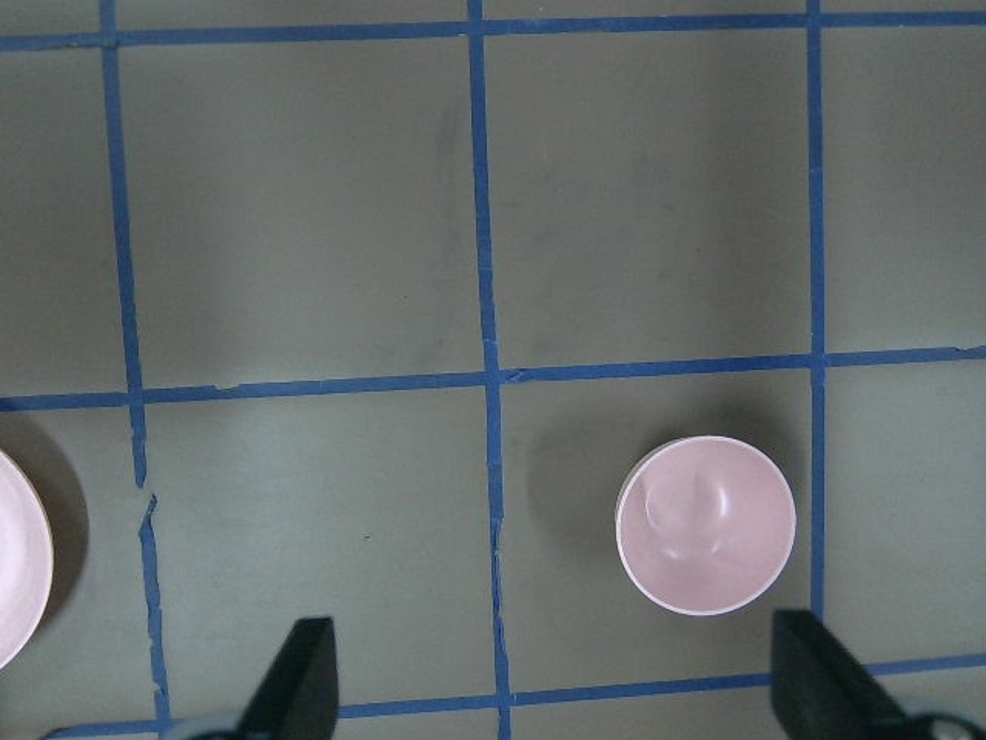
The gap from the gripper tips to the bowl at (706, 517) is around 38.5 cm.
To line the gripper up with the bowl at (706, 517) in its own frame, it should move 13.6 cm right and 8.3 cm down.
